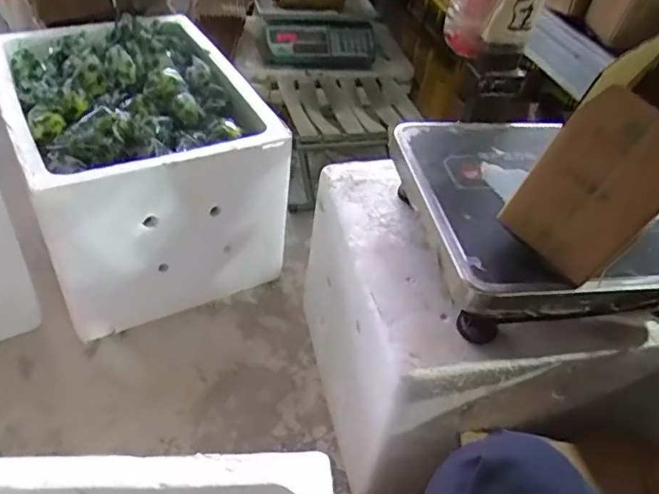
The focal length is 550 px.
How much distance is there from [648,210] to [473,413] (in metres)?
0.295

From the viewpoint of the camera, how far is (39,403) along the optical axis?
31.10 inches

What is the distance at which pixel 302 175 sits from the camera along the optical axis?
133.7 cm

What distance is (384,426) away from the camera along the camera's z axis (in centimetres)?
61.2

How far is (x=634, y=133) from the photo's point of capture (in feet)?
1.394

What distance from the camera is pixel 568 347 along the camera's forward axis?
0.591 meters

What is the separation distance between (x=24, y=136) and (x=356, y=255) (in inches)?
19.90

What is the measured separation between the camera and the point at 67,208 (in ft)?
2.344

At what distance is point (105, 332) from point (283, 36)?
1.028 meters

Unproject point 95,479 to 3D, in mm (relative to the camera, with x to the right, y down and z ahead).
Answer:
(-187, 186, 439)

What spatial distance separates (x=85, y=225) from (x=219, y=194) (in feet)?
0.646

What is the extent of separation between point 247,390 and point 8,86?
0.609 m

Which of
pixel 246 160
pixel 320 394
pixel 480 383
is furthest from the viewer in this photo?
pixel 320 394

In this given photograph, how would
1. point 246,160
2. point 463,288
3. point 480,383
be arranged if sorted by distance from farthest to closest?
point 246,160, point 480,383, point 463,288

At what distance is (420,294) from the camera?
62.6 centimetres

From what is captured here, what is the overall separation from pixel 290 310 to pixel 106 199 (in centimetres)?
42.5

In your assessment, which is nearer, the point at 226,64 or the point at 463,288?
the point at 463,288

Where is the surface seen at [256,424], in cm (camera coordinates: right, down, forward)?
(-11.1, 26.9, 83.5)

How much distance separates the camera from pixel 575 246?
1.658 feet

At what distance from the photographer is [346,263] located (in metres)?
0.703

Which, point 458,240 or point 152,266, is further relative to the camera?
point 152,266

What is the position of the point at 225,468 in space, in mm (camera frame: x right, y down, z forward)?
(-86, 183, 456)
